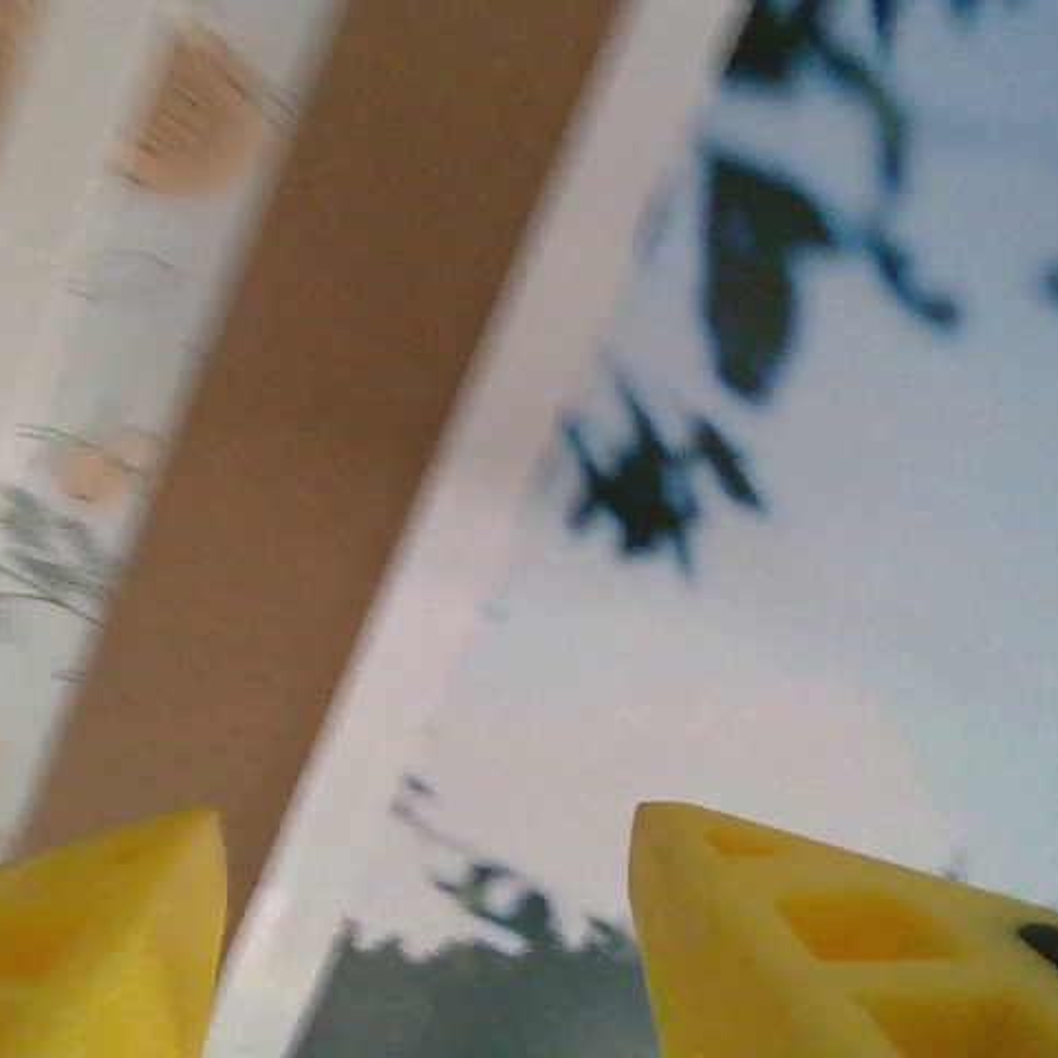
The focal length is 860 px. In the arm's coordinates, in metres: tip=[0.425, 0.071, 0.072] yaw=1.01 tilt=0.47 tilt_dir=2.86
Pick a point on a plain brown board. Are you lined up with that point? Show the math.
Plain brown board: pixel (338, 441)
Where the gripper would land: (470, 726)
Gap right in the picture ≈ -0.023 m
Gap up in the picture ≈ 0.049 m
Picture right, in the arm's axes = (cos(yaw), sin(yaw)) = (cos(1.01), sin(1.01)) = (0.532, 0.847)
Picture up, in the arm's axes = (-sin(yaw), cos(yaw)) = (-0.847, 0.532)
Move = gap right · picture right + gap up · picture up = -0.023 · (0.532, 0.847) + 0.049 · (-0.847, 0.532) = (-0.054, 0.007) m
New position = tip + move = (0.425, 0.071) + (-0.054, 0.007) = (0.371, 0.078) m
Length of the move = √((-0.054)² + 0.007²) = 0.054 m
Lined up (within 0.02 m)? 0.054 ≥ 0.02, so no
